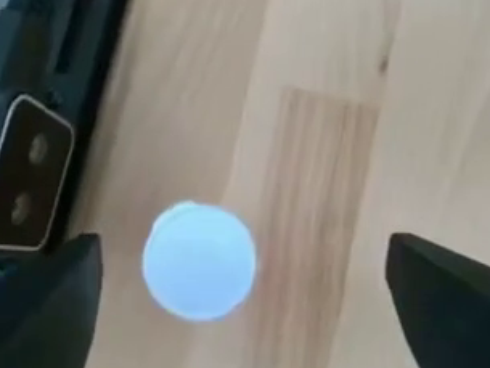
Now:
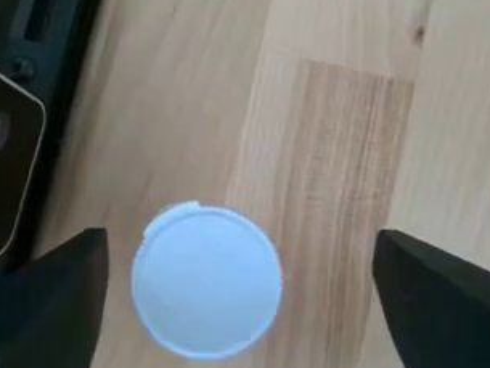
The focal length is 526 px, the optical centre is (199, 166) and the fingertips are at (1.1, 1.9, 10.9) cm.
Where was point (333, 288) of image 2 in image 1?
[313, 281]
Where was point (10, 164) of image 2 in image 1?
[46, 175]
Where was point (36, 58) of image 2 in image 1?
[65, 87]
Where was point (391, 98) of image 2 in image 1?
[360, 120]
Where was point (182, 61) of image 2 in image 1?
[186, 88]
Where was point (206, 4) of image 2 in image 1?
[205, 41]
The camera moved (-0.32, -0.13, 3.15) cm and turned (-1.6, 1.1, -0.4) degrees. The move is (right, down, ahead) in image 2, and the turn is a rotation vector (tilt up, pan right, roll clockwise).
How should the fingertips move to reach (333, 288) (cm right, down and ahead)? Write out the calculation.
In image 1: (313, 281)
Lens distortion: small
Without the rotation = (313, 281) rotated by (1.6, -1.1, 0.4) degrees = (301, 266)
Parallax in x = 301 - 333 = -32 px
Pixels from centre = 301 - 199 = 102 px
Depth = (focal length * move right - pixels from centre * move ahead) / parallax = (526 * (-0.32) - 102 * 3.15) / (-32) = (-168.32 - 321.3) / (-32) = -489.62 / (-32) = 15.3 cm
Right of the camera = (x - centre x) * depth / focal length = (333 - 199) * 15.3 / 526 = 3.9 cm
Down from the camera = (y - centre y) * depth / focal length = (288 - 166) * 15.3 / 526 = 3.5 cm
From the fingertips = (right, down, depth) - fingertips = (3.9, 3.5, 15.3) - (1.1, 1.9, 10.9) = (2.8, 1.6, 4.4) cm
Would the fingertips close on that exact spot? no
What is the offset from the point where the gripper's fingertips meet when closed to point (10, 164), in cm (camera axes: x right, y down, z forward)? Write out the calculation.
In image 1: (46, 175)
Lens distortion: small
Without the rotation = (46, 175) rotated by (1.6, -1.1, 0.4) degrees = (35, 159)
Parallax in x = 35 - 10 = 25 px
Pixels from centre = 35 - 199 = -164 px
Depth = (focal length * move right - pixels from centre * move ahead) / parallax = (526 * (-0.32) - (-164) * 3.15) / 25 = (-168.32 - (-516.6)) / 25 = 348.28 / 25 = 13.9 cm
Right of the camera = (x - centre x) * depth / focal length = (10 - 199) * 13.9 / 526 = -5.0 cm
Down from the camera = (y - centre y) * depth / focal length = (164 - 166) * 13.9 / 526 = -0.1 cm
From the fingertips = (right, down, depth) - fingertips = (-5.0, -0.1, 13.9) - (1.1, 1.9, 10.9) = (-6.1, -2.0, 3.0) cm
Would the fingertips close on that exact spot? no
